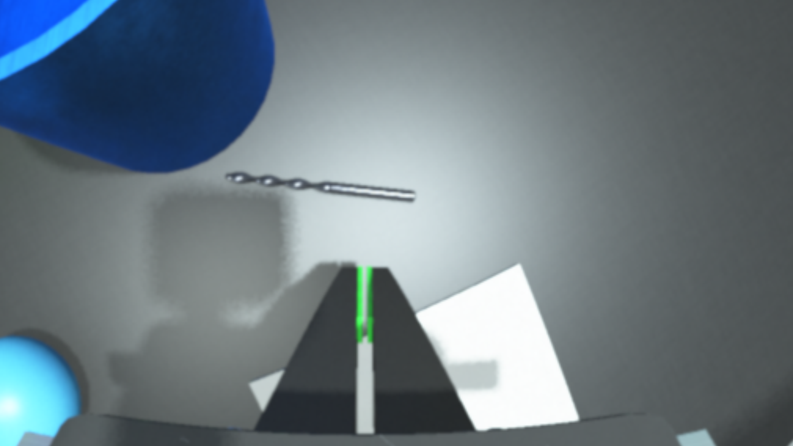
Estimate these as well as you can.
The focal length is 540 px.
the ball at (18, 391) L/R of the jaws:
Left.
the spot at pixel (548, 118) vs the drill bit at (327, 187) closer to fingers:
The drill bit at (327, 187).
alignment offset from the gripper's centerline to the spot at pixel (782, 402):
Right by 18.3 centimeters, down by 8.5 centimeters.
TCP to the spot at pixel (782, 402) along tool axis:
0.9 centimeters.
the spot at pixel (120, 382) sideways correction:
Left by 8.0 centimeters.
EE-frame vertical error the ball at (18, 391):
Down by 2.8 centimeters.
